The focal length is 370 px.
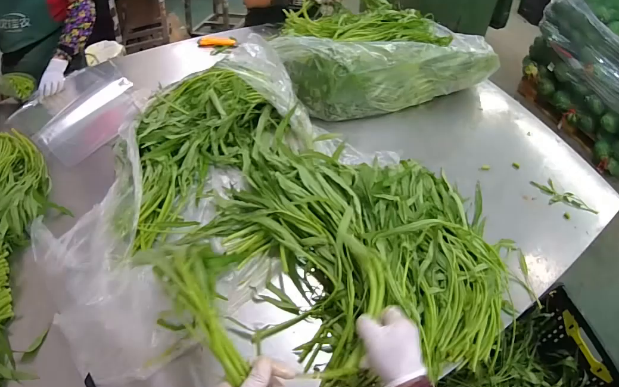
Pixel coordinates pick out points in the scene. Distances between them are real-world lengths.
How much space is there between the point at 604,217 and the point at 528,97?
99.63 inches

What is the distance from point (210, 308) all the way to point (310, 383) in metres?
0.232

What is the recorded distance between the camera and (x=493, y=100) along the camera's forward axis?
106.8 cm

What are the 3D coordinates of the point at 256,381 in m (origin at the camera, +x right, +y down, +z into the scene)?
(-0.055, 0.186, 0.328)

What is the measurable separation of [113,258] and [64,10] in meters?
0.984

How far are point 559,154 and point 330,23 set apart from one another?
2.744 feet

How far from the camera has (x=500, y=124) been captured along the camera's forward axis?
979 millimetres

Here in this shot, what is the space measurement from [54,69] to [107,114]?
0.374 metres

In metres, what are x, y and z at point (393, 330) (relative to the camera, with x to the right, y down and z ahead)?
(0.093, 0.154, 0.382)

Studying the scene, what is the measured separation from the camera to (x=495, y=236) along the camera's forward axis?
2.274 ft

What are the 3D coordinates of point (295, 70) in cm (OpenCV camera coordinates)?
(-3.6, -31.0, 88.7)

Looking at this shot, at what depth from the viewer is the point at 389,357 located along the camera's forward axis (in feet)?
1.179

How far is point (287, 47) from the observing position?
35.63 inches

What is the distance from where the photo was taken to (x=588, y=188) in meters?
0.815

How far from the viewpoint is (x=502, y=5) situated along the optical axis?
2.507 meters

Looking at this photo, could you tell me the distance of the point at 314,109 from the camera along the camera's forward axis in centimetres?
89.1

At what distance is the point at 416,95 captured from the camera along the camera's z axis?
0.955 m

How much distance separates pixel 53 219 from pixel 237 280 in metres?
0.486
